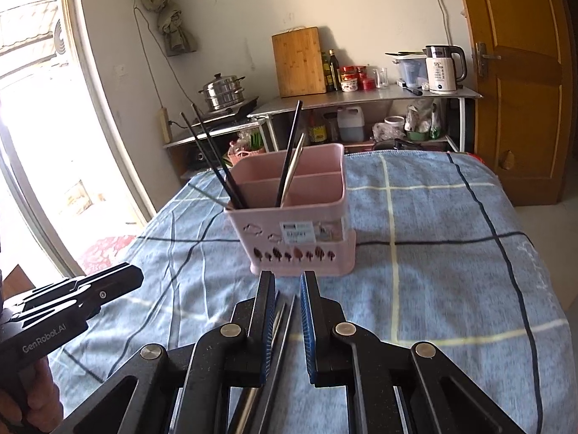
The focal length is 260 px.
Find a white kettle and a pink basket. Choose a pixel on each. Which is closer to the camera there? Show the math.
White kettle: at (442, 76), depth ≈ 90.1 cm
Pink basket: at (306, 234), depth ≈ 30.2 cm
Compare the depths: 30.2 < 90.1
Closer to the camera: pink basket
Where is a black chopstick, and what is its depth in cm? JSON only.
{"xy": [236, 191], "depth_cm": 33.4}
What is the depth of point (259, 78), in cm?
159.6
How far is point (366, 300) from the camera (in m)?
0.28
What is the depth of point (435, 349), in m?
0.06
